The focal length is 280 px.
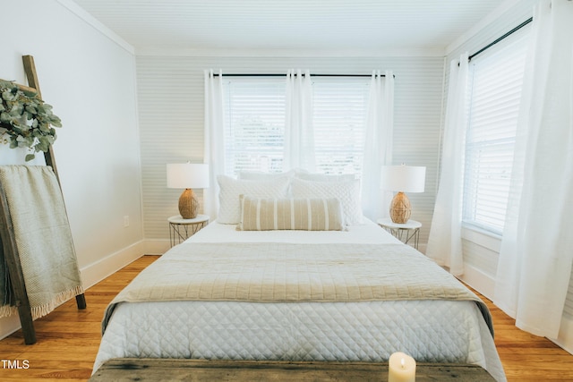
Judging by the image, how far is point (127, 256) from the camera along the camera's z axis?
10.7ft

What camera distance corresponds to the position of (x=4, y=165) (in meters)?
1.76

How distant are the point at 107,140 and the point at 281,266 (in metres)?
2.53

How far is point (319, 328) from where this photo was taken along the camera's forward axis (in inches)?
46.8

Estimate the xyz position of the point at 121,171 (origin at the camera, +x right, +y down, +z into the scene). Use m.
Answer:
(-1.84, -0.22, 3.17)

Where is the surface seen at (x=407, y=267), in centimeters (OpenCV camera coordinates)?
(61, 39, 143)

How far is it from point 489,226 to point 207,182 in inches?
109

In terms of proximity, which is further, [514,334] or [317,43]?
[317,43]

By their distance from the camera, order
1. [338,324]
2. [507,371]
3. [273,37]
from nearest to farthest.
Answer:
[338,324] < [507,371] < [273,37]

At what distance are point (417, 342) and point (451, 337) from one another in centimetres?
14

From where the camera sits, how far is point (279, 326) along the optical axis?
3.91 ft

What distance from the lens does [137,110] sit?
340cm

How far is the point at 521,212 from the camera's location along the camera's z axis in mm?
2012

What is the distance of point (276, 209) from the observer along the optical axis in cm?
230

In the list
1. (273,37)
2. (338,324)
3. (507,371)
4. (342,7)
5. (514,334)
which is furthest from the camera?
(273,37)

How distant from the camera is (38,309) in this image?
1.86m

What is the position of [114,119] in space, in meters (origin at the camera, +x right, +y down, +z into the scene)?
(-1.84, -0.77, 3.04)

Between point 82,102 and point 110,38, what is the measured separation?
2.79 feet

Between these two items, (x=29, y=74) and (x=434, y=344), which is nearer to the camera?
(x=434, y=344)

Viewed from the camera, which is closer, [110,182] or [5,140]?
[5,140]

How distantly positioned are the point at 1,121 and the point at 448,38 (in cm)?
382

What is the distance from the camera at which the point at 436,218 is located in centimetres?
304

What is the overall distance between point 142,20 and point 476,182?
3.53 metres
